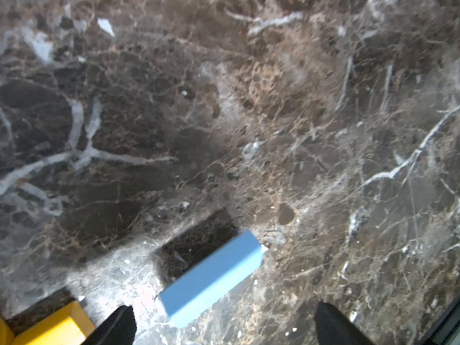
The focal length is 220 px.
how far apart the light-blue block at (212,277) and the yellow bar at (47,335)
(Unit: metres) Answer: 0.077 metres
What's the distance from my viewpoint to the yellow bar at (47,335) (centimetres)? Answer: 9.9 centimetres
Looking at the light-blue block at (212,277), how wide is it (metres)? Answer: 0.021 metres
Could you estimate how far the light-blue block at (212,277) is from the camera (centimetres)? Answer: 11.7 centimetres
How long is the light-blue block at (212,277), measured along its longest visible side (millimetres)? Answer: 58 millimetres
